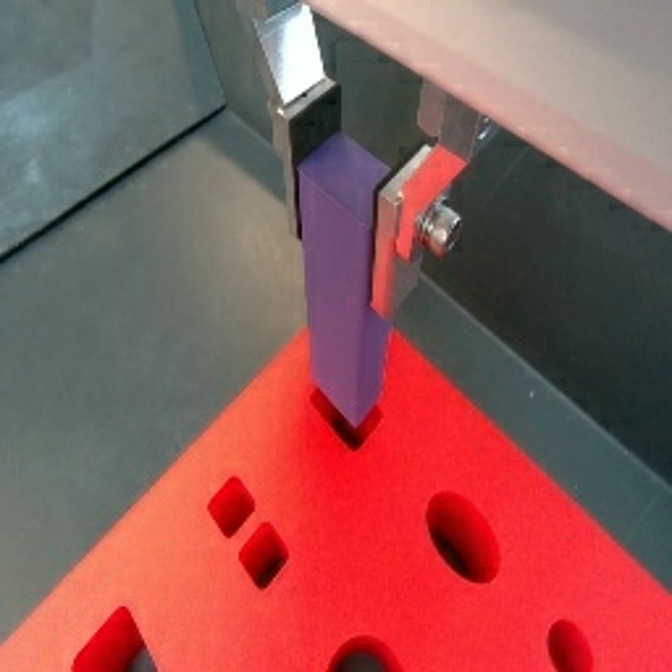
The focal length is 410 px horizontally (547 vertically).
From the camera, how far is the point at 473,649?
0.172 meters

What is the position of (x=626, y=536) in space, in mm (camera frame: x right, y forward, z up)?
(174, 237, -88)

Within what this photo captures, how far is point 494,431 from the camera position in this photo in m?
0.216

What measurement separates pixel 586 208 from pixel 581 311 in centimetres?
5.0

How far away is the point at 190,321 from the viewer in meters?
0.314

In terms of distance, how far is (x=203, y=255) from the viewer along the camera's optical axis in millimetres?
344

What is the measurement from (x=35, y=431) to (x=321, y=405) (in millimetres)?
199

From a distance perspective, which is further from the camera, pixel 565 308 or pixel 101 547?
pixel 565 308

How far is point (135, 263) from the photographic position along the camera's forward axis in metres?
0.342

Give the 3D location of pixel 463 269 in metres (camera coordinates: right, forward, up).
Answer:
(0.099, 0.301, 0.037)

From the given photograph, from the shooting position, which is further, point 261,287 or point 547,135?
point 261,287

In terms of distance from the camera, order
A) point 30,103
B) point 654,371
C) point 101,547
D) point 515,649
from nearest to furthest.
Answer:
point 515,649 → point 101,547 → point 654,371 → point 30,103

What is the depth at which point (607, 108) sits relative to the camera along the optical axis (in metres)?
0.061

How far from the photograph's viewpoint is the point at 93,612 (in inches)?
7.13

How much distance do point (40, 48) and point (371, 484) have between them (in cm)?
40.0

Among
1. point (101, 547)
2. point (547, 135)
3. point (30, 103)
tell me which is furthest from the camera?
point (30, 103)

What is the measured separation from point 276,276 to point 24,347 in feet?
0.636

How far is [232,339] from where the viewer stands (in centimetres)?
30.5

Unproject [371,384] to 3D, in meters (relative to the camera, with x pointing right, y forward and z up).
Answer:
(0.019, 0.186, -0.017)

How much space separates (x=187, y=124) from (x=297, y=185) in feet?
1.105

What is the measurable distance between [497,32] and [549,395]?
0.256 metres

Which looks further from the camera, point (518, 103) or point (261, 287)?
point (261, 287)

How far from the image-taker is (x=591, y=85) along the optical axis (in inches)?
2.40
